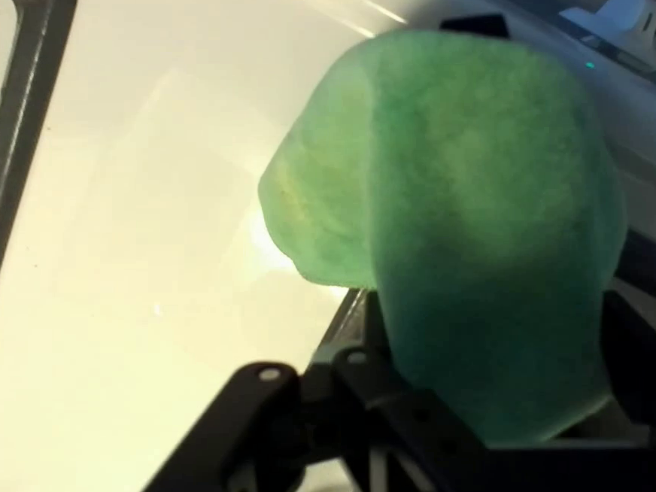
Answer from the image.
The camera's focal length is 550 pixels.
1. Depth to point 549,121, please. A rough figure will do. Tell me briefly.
Roughly 0.12 m from the viewpoint.
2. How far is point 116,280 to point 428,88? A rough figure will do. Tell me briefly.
Close to 0.18 m.
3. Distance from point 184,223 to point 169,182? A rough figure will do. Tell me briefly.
The distance is about 0.02 m.
